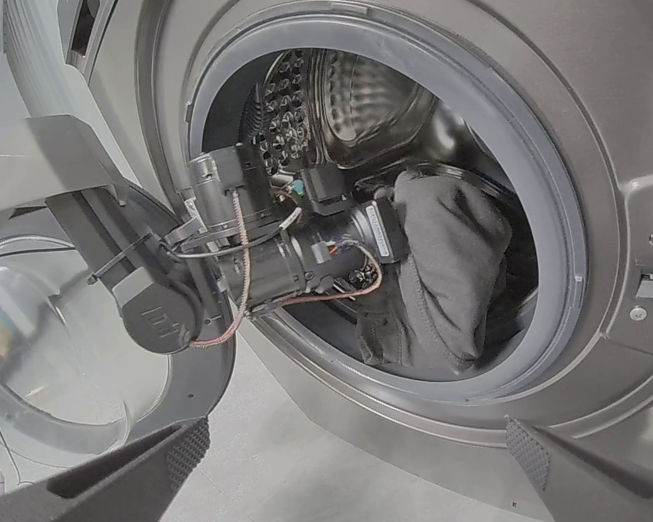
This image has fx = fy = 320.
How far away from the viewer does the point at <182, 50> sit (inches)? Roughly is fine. 8 in.
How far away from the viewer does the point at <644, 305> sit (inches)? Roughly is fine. 4 in.
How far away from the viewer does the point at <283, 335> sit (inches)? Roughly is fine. 17 in.
